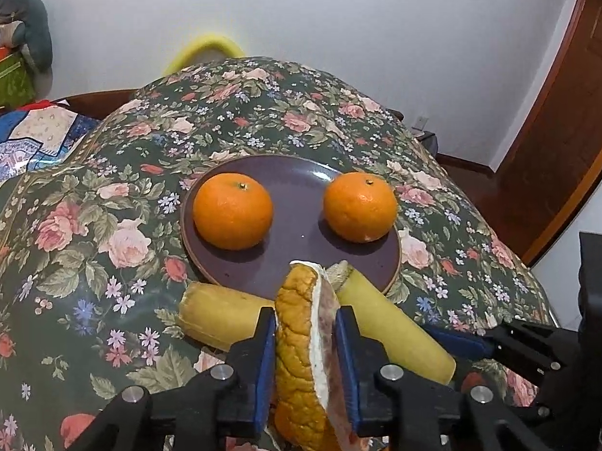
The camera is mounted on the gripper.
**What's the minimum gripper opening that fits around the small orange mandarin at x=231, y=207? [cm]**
6.1 cm

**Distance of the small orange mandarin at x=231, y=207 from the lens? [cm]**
20.4 cm

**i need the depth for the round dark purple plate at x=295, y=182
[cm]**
30.8 cm

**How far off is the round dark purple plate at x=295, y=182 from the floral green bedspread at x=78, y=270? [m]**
0.224 m

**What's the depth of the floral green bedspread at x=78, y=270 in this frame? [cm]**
16.5 cm

